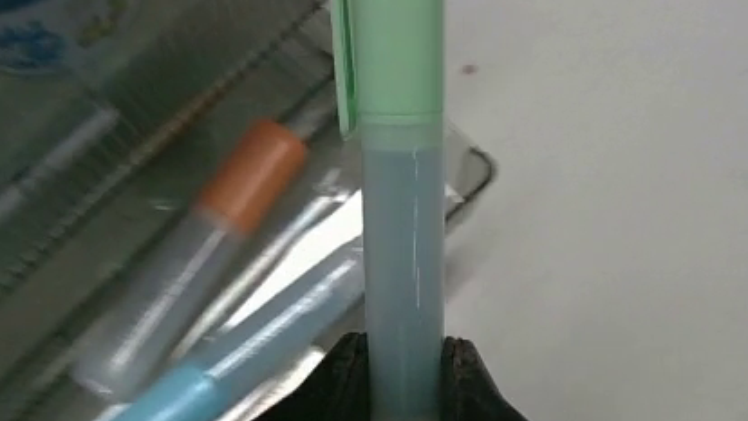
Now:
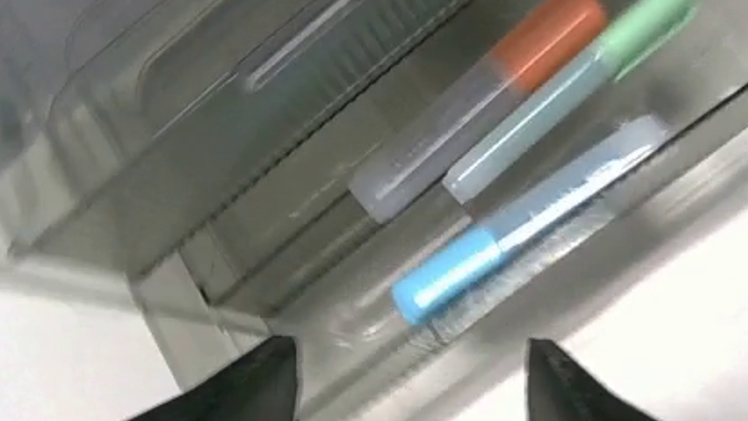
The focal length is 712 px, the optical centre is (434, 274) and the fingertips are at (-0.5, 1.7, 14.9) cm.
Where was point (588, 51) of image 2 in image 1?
[301, 183]
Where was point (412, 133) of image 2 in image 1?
[131, 304]
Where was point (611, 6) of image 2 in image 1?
[312, 129]
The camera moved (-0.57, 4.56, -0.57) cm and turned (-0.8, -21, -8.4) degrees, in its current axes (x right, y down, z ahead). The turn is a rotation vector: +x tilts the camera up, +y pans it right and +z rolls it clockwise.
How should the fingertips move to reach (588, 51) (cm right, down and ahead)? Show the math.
In image 1: (301, 183)
Lens distortion: small
Corrected for the turn = (301, 183) rotated by (0.8, 21, 8.4) degrees = (580, 173)
Shift in y = 173 − 51 = 122 px
Pixels from centre = 173 − 274 = -101 px
Depth = (focal length × move down − pixels from centre × move ahead) / shift = (712 × 4.56 − (-101) × (-0.57)) / 122 = (3246.72 − 57.57) / 122 = 3189.15 / 122 = 26.1 cm
Right of the camera = (x − centre x) × depth / focal length = (588 − 434) × 26.1 / 712 = 5.6 cm
Down from the camera = (y − centre y) × depth / focal length = (51 − 274) × 26.1 / 712 = -8.2 cm
Offset = (right, down, depth) − fingertips = (5.6, -8.2, 26.1) − (-0.5, 1.7, 14.9) = (6.1, -9.9, 11.2) cm
Between the fingers? no
